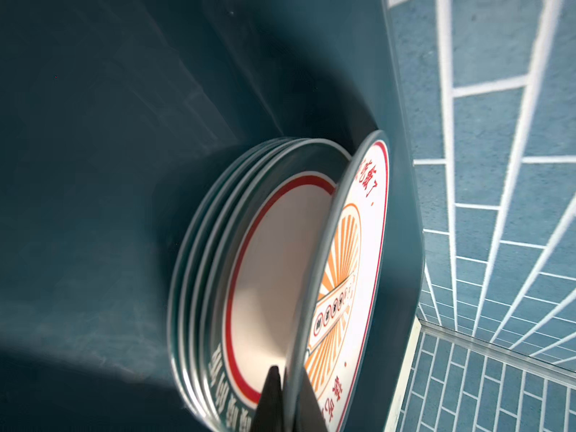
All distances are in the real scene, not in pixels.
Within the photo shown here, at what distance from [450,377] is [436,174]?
0.80 metres

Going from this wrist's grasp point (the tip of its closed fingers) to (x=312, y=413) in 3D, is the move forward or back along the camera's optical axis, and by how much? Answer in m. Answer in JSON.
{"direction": "back", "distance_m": 0.025}

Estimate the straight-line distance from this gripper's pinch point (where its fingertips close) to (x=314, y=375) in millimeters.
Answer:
67

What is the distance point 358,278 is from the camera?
189 millimetres

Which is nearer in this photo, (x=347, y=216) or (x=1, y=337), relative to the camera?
(x=1, y=337)

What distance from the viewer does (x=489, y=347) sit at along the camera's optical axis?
70.4 centimetres

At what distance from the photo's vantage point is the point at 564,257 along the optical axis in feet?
0.82

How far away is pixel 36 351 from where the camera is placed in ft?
0.27

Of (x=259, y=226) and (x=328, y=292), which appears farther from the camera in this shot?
(x=328, y=292)

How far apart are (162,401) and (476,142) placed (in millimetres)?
258

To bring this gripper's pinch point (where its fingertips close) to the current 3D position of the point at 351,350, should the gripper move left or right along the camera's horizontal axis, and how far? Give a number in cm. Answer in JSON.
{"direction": "right", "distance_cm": 5.6}

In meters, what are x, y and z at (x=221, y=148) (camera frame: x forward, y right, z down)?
(0.133, -0.036, -0.033)

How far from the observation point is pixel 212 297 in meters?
0.10

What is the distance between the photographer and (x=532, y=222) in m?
0.23

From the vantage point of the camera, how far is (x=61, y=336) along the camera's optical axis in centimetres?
8.8

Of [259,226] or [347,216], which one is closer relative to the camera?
[259,226]

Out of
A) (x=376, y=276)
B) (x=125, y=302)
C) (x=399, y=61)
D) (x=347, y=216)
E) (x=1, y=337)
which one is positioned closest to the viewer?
(x=1, y=337)

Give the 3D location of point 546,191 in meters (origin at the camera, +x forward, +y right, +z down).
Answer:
(0.196, 0.204, -0.017)

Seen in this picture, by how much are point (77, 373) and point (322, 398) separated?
137mm

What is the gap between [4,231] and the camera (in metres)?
0.08

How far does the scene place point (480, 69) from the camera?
14.7cm

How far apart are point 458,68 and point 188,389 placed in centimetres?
21.4

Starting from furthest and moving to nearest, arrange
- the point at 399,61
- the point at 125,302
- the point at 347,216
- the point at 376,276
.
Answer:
1. the point at 376,276
2. the point at 399,61
3. the point at 347,216
4. the point at 125,302

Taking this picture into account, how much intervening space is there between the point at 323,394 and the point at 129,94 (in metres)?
0.19

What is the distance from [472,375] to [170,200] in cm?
96.4

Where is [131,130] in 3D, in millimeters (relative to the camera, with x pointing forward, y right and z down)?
(101, -64, -32)

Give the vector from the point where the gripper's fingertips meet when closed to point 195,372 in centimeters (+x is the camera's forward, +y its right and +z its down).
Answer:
(0.5, -3.6, 0.2)
